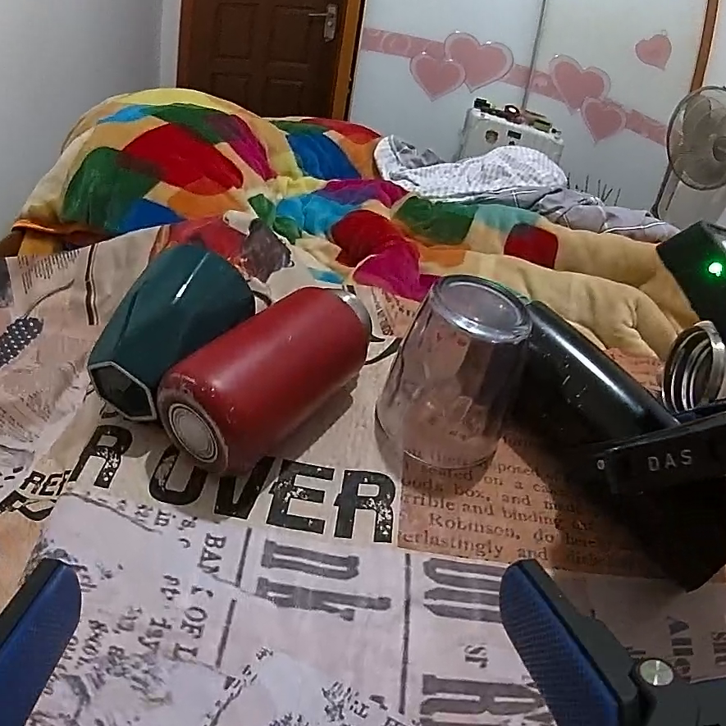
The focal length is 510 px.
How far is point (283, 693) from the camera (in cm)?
17.6
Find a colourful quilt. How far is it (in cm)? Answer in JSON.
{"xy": [186, 162], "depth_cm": 61.2}
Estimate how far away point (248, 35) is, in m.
2.049
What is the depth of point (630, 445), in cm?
17.3
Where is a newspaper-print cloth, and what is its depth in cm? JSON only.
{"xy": [290, 724], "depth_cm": 16.7}
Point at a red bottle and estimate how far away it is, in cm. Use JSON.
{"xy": [249, 387], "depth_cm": 22.3}
